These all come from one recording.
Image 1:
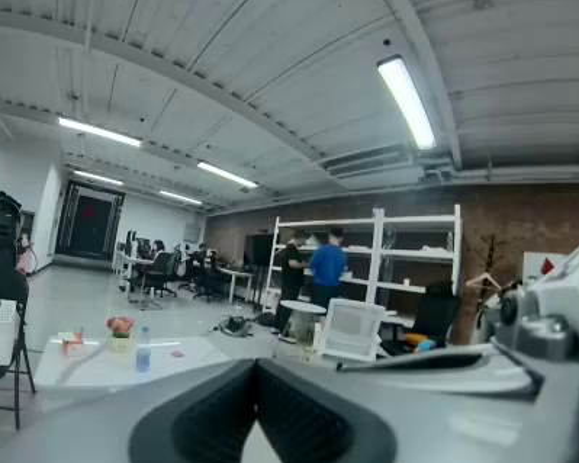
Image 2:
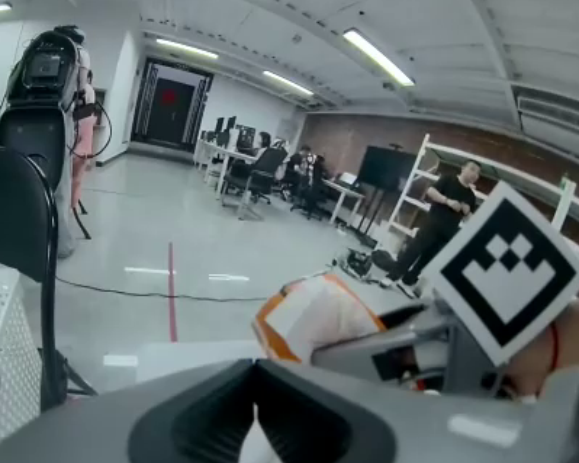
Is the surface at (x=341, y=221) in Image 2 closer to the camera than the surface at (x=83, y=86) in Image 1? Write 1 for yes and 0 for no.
0
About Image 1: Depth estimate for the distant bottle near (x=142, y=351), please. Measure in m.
0.76m.
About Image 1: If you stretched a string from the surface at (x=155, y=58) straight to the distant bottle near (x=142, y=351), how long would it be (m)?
2.48m.
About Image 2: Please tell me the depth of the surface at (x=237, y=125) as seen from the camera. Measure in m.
3.07m.
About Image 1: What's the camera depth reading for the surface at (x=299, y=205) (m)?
4.91m.
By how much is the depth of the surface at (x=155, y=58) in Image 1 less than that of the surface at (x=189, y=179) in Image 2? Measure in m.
2.17m.
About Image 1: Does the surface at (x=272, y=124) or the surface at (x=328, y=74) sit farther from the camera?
The surface at (x=272, y=124).
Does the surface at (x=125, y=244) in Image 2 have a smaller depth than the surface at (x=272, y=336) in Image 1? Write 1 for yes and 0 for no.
1
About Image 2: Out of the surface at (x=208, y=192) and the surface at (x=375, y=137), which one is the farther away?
The surface at (x=375, y=137).
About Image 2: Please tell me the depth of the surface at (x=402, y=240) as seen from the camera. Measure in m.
3.28m.
